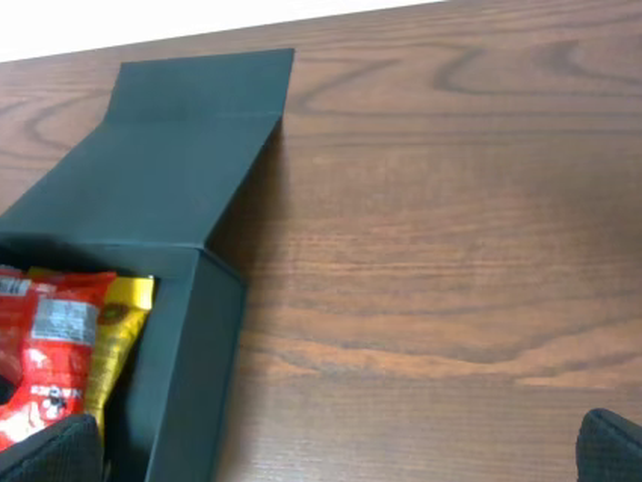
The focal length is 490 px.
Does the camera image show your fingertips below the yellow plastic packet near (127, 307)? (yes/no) Yes
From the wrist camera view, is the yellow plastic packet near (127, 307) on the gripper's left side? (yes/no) Yes
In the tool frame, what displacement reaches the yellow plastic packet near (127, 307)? 17.1 cm left, 12.5 cm down and 28.1 cm forward
